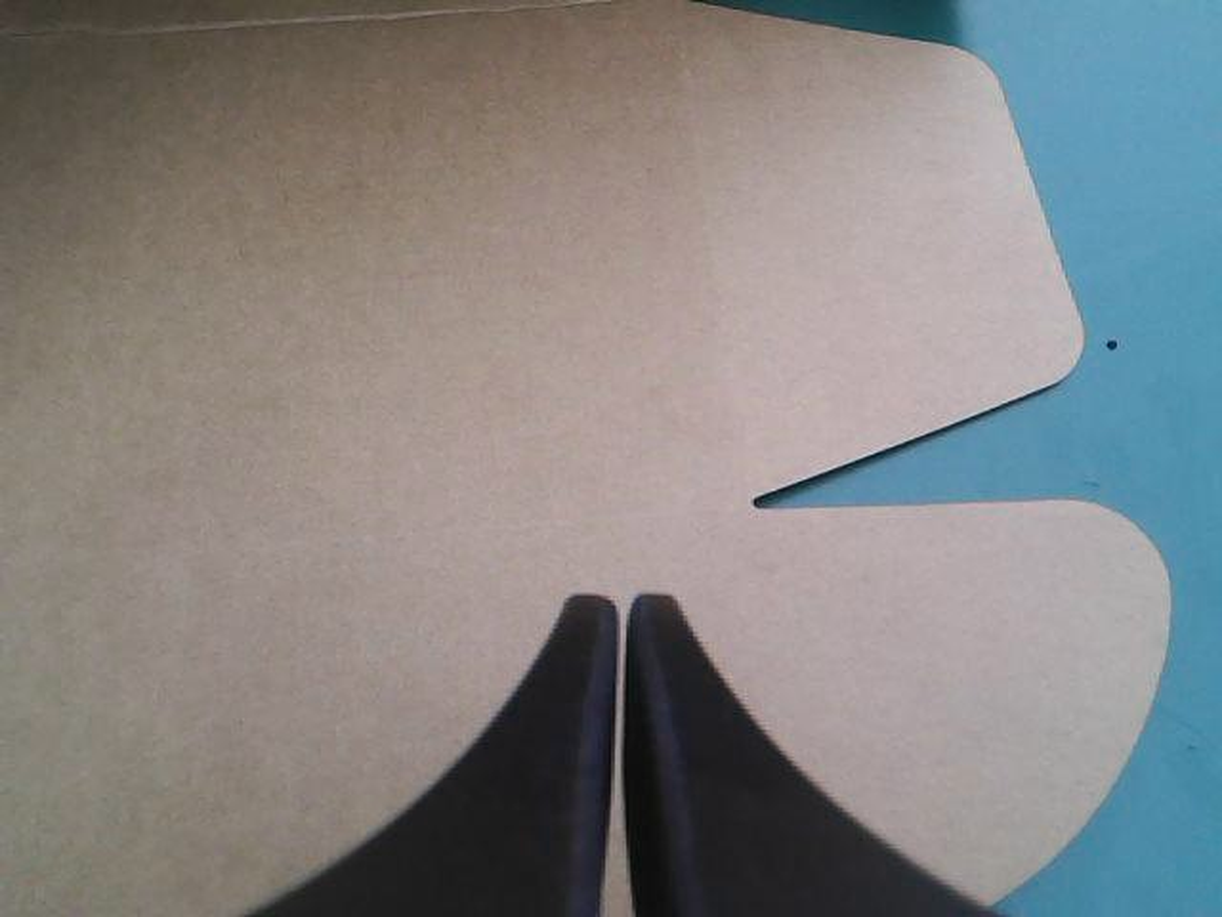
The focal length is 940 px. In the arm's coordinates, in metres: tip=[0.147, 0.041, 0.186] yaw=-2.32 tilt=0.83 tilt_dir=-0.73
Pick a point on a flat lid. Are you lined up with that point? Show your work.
Flat lid: pixel (476, 287)
Spot straight below the gripper: (619, 760)
Gap right in the image: about -0.042 m
Gap up in the image: about 0.124 m
Image right, in the arm's axes = (cos(yaw), sin(yaw)) = (cos(-2.32), sin(-2.32)) = (-0.681, -0.732)
Image up, in the arm's axes = (-sin(yaw), cos(yaw)) = (0.732, -0.681)
Move = gap right * image right + gap up * image up = -0.042 * (-0.681, -0.732) + 0.124 * (0.732, -0.681) = (0.119, -0.054) m
Target = tip + move = (0.147, 0.041) + (0.119, -0.054) = (0.266, -0.013) m
Distance to move = sqrt(0.119^2 + (-0.054)^2) = 0.131 m
Lined up (within 0.02 m)? 0.131 >= 0.02, so no
